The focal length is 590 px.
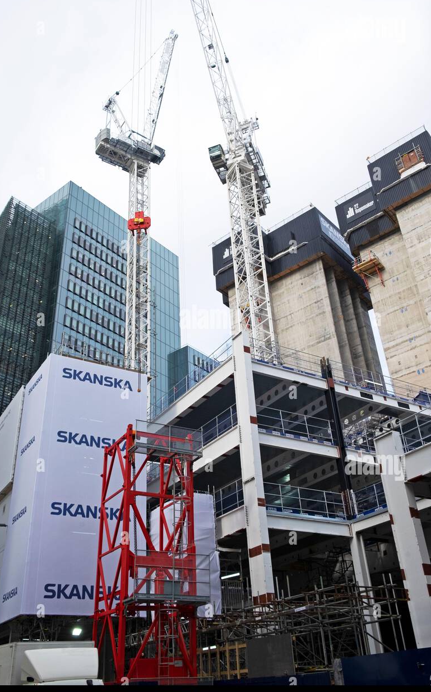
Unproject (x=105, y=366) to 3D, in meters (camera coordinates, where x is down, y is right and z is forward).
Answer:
(1.21, -6.59, 34.97)

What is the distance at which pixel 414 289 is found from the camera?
66.7 metres

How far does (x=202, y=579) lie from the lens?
2905cm

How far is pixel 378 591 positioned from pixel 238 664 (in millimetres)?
12190

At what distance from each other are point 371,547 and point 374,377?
143 ft

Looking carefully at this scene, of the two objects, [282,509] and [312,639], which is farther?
[282,509]

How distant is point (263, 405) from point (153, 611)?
1645 cm

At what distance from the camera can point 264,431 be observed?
3221cm

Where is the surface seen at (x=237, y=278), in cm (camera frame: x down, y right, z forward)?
(-747, 242, 6522)

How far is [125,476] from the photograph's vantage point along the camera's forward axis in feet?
83.9

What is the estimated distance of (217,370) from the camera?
119 feet

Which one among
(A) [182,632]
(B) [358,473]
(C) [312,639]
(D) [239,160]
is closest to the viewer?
(C) [312,639]

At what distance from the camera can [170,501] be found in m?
39.6

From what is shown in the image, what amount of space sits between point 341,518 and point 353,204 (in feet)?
167

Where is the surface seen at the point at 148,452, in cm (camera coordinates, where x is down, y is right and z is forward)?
(485, -304, 2672)

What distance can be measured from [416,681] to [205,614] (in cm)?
1691

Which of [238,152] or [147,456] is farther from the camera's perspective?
[238,152]

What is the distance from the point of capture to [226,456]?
35.1 metres

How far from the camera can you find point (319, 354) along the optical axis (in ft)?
236

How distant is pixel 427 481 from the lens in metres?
23.5
